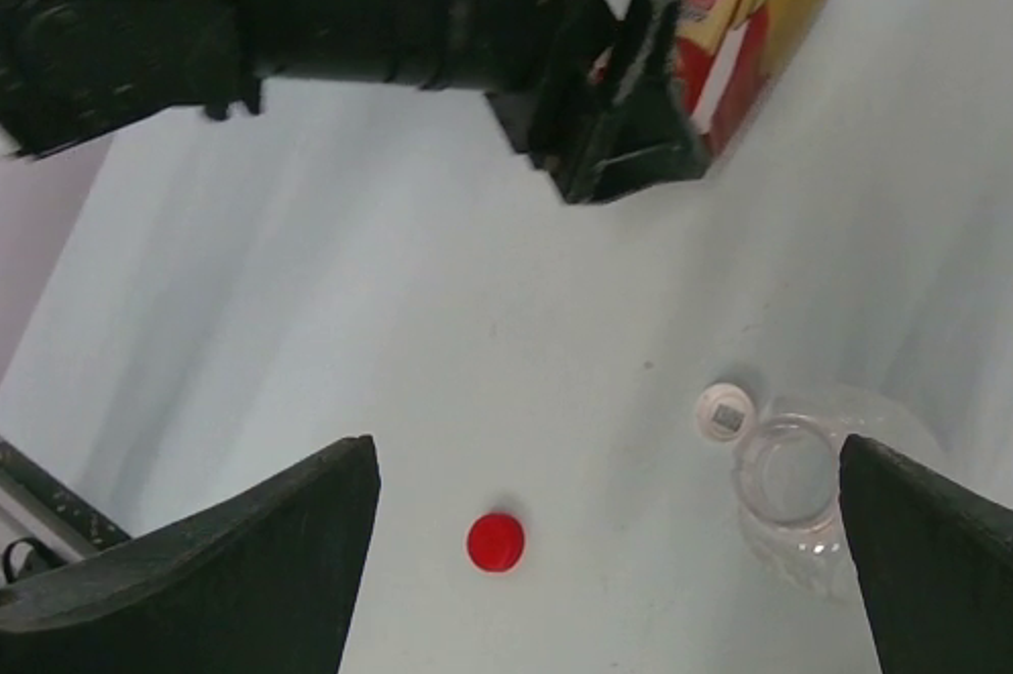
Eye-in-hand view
Prompt: What gripper opening do I need for the red cap at pixel 496,542? Give it in centimeters.
Response: 3.3

Prompt: At what distance from the camera does the red cap at pixel 496,542 appear? Give it in centimeters.
Response: 44.2

Prompt: Give me the direct distance from the red cap at pixel 496,542 to the white cap at pixel 724,410. Give it in centimeters.
Response: 14.7

